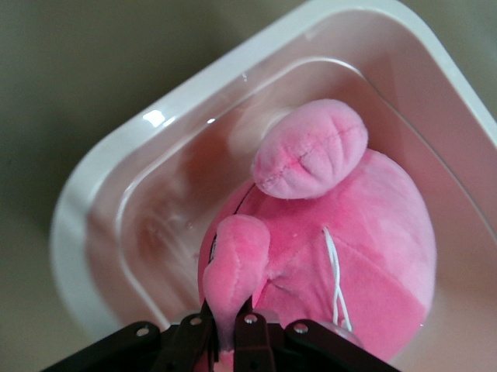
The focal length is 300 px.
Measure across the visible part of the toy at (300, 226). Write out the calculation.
True span ≈ 14.8 cm
Edge pixels: (213, 221), (432, 234)
Span in the image = √((432 - 213)² + (234 - 221)²) = 219 px
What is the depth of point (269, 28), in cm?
14.9
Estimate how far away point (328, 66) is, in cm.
21.5
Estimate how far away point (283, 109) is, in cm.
27.8
